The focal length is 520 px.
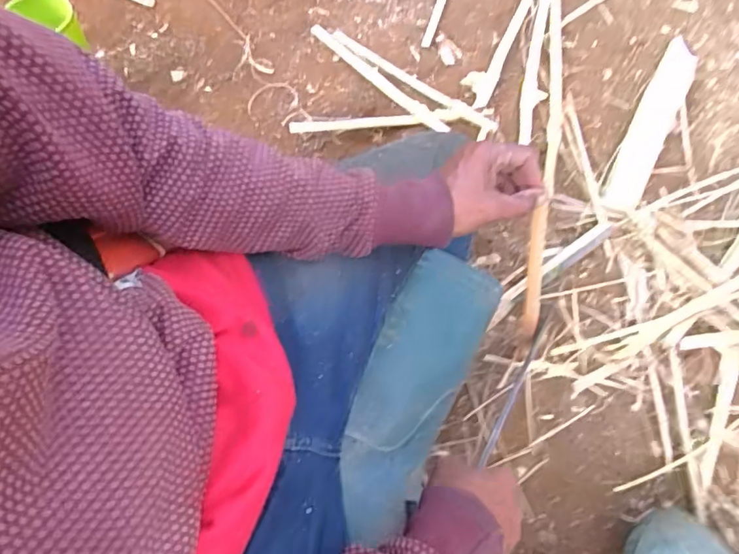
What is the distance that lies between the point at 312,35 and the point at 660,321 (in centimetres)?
56.0

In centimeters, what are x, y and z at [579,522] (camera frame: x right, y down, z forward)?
(22.5, 26.3, 56.0)

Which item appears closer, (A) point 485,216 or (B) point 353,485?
(A) point 485,216

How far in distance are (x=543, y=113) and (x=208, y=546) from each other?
60.8 cm

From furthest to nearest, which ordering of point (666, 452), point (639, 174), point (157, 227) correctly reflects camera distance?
point (639, 174), point (666, 452), point (157, 227)

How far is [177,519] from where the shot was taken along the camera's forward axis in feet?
0.897

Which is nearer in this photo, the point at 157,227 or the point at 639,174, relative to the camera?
the point at 157,227

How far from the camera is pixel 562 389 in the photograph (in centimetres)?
58.9

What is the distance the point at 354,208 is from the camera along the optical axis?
39.5 centimetres

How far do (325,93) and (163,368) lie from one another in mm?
505

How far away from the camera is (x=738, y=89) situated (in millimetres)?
668

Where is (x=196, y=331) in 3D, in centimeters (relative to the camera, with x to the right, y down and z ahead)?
(-10.9, 3.4, 33.1)

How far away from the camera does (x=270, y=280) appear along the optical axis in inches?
16.94

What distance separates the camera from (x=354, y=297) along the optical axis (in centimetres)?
44.9

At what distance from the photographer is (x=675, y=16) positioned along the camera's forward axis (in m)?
0.692

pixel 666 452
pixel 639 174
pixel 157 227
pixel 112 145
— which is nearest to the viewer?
pixel 112 145

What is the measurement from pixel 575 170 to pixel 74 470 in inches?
24.05

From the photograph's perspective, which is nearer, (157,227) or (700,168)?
(157,227)

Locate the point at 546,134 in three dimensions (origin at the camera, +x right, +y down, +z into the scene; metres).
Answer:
(0.225, -0.181, 0.666)

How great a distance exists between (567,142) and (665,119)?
0.417 feet

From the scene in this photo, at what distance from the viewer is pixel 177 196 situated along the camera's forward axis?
352 millimetres

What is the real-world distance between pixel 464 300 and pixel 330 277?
172 mm

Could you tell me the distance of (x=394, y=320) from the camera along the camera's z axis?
53.0 centimetres
